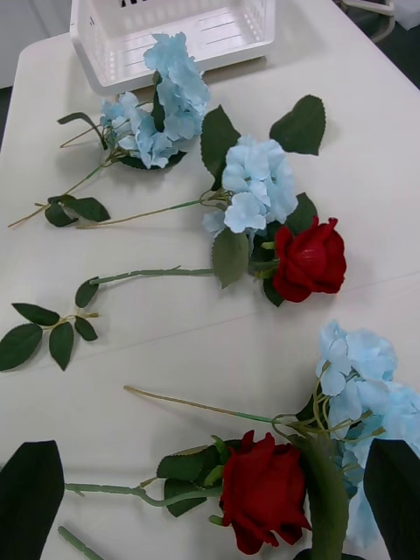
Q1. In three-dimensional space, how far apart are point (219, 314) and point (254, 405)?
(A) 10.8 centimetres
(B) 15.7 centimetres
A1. A

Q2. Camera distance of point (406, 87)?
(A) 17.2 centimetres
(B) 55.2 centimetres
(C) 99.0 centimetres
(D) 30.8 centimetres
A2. B

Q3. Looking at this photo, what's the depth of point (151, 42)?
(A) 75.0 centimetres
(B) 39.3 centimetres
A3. A

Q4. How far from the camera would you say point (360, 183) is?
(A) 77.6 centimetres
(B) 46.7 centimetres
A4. B

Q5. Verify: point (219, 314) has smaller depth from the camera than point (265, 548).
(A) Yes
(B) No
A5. B

